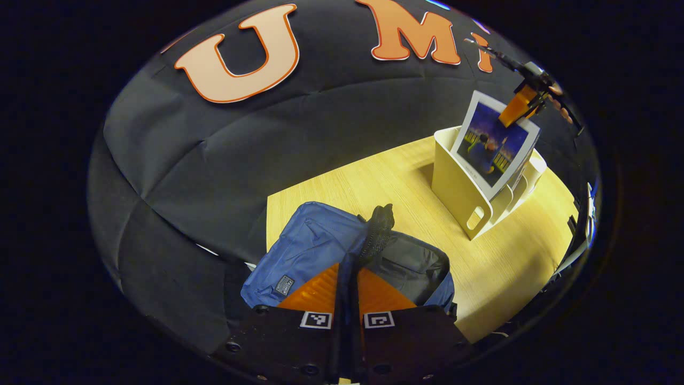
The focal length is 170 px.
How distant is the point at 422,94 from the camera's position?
42.6 centimetres

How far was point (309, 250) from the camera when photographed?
0.326 meters

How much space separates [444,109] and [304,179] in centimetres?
65.1

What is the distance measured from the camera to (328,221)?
1.177ft

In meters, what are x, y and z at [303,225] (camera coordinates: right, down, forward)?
(-0.083, 0.070, 0.364)

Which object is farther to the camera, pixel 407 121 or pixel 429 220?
pixel 407 121

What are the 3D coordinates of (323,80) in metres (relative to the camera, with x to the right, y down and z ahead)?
(-0.044, -0.332, 0.332)

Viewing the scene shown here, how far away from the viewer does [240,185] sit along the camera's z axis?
0.528 m

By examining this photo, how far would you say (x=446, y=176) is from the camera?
0.363 meters

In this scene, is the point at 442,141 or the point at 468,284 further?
the point at 442,141

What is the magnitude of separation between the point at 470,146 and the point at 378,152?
0.390 m

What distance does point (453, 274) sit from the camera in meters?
0.285

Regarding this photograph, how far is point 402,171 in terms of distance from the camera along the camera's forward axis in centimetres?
55.0

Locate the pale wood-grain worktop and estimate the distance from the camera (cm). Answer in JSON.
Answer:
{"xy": [374, 182], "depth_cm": 55.2}

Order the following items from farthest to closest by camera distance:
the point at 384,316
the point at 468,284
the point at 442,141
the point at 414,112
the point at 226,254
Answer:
the point at 226,254
the point at 414,112
the point at 442,141
the point at 468,284
the point at 384,316

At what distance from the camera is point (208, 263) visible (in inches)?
17.29

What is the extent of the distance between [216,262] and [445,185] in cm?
81.5

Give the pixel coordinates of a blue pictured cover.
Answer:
(494, 144)

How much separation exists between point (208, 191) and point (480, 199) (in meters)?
0.751
